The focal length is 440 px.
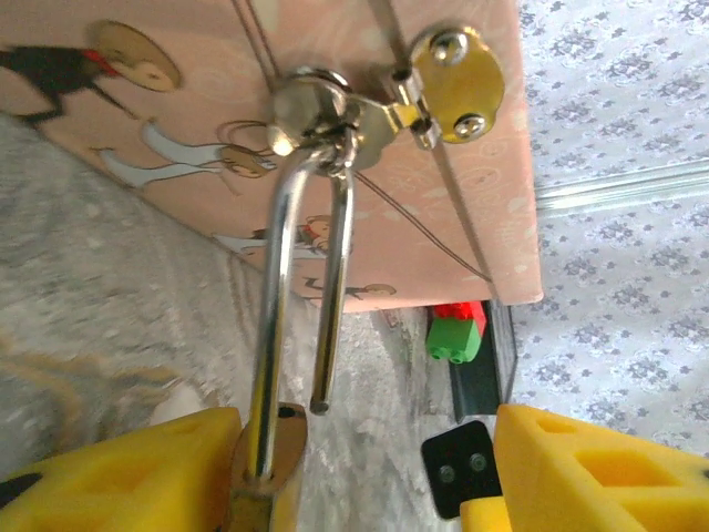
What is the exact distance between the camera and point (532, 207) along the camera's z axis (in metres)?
0.097

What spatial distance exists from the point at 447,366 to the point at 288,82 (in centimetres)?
36.5

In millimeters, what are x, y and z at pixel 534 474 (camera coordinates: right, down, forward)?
(30, 35, 73)

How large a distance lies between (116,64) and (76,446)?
6.8 centimetres

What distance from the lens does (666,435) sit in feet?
1.976

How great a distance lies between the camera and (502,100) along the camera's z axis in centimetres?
6.6

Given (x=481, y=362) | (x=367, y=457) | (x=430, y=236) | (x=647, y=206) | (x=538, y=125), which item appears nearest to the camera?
(x=430, y=236)

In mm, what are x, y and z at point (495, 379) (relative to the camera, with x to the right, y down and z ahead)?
(123, 102, 392)

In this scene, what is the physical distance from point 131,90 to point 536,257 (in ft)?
0.345

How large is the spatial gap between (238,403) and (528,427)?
8.2 cm

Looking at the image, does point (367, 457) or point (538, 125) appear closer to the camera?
point (367, 457)

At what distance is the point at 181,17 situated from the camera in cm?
5.6

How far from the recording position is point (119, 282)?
9.4 centimetres

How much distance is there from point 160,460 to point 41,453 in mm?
25

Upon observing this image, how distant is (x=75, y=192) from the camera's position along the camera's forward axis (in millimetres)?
87

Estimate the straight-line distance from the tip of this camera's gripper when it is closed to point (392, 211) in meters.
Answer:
0.049

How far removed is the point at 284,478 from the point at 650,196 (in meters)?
0.838

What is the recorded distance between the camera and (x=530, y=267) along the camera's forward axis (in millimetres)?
128

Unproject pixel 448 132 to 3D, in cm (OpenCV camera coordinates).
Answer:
(1.4, -2.2, 7.0)

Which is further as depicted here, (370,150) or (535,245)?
(535,245)

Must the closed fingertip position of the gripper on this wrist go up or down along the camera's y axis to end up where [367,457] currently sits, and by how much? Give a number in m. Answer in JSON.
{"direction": "down", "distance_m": 0.055}

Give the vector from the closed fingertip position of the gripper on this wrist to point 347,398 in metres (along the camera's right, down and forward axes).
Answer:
(-0.007, 0.024, 0.101)

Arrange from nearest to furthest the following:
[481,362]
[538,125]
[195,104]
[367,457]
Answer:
[195,104]
[367,457]
[481,362]
[538,125]

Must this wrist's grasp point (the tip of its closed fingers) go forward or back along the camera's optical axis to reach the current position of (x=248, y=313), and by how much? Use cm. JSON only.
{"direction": "forward", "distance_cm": 4.3}

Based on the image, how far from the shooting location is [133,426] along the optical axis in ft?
0.305

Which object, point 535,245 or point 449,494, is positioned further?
point 449,494

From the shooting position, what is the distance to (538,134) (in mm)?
651
